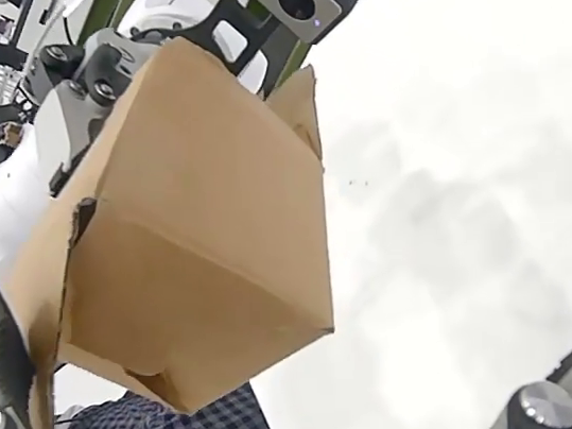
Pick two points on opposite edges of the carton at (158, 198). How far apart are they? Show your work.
Physical span ≈ 11.7 cm
Endpoints: (143, 66), (184, 411)
Span in the image = √((184 - 143)² + (411 - 66)²) = 347 px
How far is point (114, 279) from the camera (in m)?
0.14
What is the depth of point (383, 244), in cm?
45.0
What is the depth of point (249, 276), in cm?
14.4
